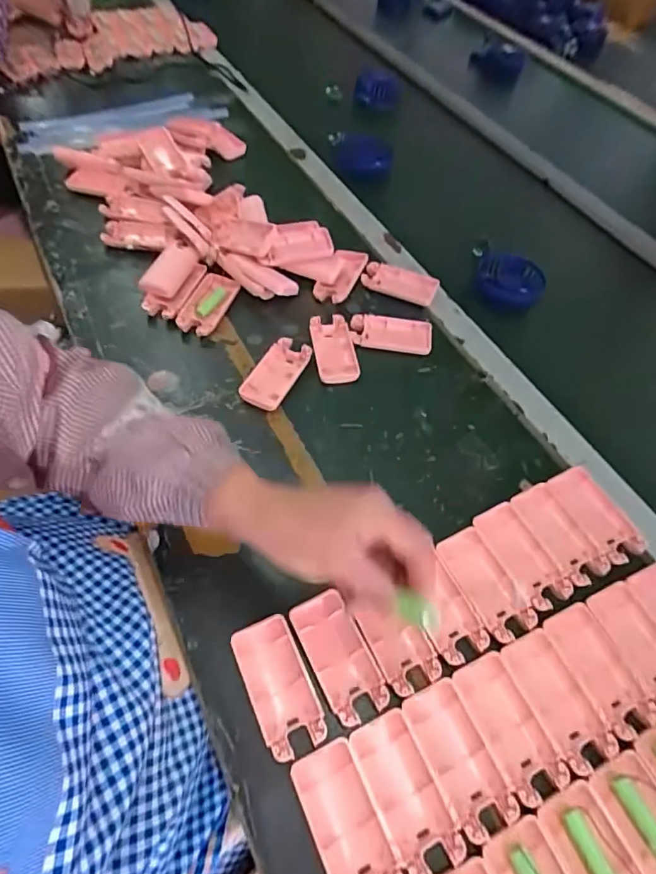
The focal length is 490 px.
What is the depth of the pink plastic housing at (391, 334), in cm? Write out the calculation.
Opposite edges: (349, 328), (432, 340)
True span ≈ 9.7 cm
Span in the image = √((432 − 349)² + (340 − 328)²) = 84 px
Depth = focal length × true span / span in the image = 490 × 9.7 / 84 = 56.6 cm
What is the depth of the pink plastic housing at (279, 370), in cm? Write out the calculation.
Opposite edges: (306, 344), (260, 409)
True span ≈ 8.7 cm
Span in the image = √((306 − 260)² + (409 − 344)²) = 80 px
Depth = focal length × true span / span in the image = 490 × 8.7 / 80 = 53.3 cm
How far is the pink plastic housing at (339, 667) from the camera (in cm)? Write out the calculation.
Opposite edges: (298, 606), (359, 724)
True span ≈ 10.3 cm
Span in the image = √((359 − 298)² + (724 − 606)²) = 133 px
Depth = focal length × true span / span in the image = 490 × 10.3 / 133 = 37.9 cm
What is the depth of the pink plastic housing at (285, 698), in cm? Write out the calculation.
Opposite edges: (240, 630), (293, 761)
True span ≈ 10.6 cm
Span in the image = √((293 − 240)² + (761 − 630)²) = 141 px
Depth = focal length × true span / span in the image = 490 × 10.6 / 141 = 36.8 cm
